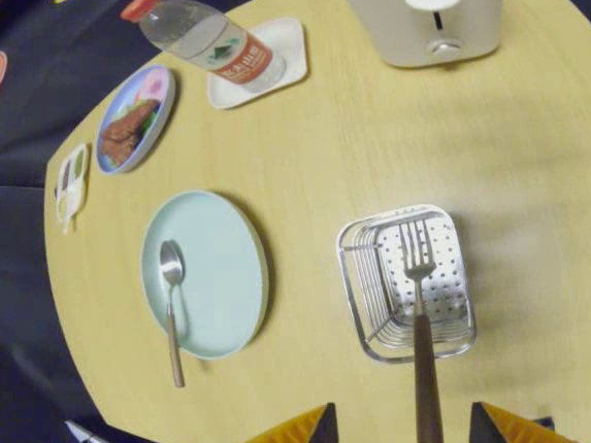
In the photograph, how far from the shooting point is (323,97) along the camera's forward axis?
33.7 cm

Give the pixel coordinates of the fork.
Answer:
(422, 334)

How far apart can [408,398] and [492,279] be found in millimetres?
156

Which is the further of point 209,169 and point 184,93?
point 184,93

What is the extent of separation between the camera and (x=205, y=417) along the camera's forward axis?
0.40 meters

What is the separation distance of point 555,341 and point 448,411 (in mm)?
128

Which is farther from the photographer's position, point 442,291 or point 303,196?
point 303,196

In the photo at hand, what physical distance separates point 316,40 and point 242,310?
36.8 centimetres

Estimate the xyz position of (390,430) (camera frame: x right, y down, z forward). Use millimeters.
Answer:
(80, 243, 265)

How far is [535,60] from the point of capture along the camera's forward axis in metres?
0.23

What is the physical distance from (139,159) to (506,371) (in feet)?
1.83

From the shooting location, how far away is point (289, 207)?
33.7 centimetres

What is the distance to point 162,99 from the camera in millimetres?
462

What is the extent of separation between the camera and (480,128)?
25.5 centimetres

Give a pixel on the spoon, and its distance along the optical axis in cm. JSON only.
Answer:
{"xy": [172, 298], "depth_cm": 40.9}

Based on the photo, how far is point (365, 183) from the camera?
0.30m

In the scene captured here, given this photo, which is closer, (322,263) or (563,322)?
(563,322)

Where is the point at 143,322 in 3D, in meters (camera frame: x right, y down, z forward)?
(-0.250, 0.161, 0.457)

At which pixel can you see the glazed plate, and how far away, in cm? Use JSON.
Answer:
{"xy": [221, 231], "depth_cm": 37.1}

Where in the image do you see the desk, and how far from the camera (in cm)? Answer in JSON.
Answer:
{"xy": [540, 200], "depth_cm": 22.2}

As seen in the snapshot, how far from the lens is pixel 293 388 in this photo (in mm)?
322

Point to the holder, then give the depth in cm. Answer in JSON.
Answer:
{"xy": [381, 287], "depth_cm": 26.5}
